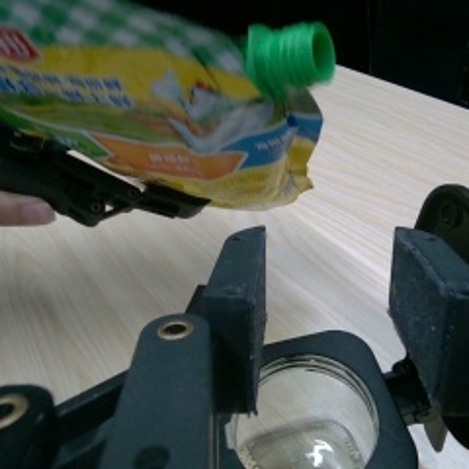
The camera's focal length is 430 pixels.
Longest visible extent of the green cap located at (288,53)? My estimate is 2.5 centimetres.
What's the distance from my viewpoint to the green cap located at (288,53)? Close to 11.6 centimetres.
